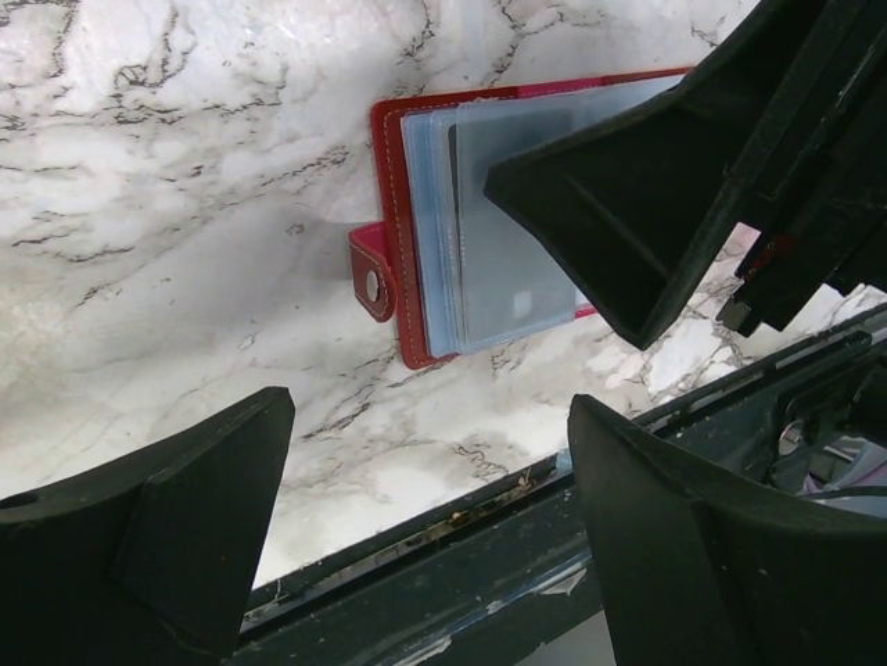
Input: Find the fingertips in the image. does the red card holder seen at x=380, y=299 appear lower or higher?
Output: The red card holder seen at x=380, y=299 is higher in the image.
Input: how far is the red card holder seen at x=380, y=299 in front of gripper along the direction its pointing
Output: Close to 0.04 metres.
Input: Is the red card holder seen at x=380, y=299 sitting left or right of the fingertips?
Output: Left, I think.
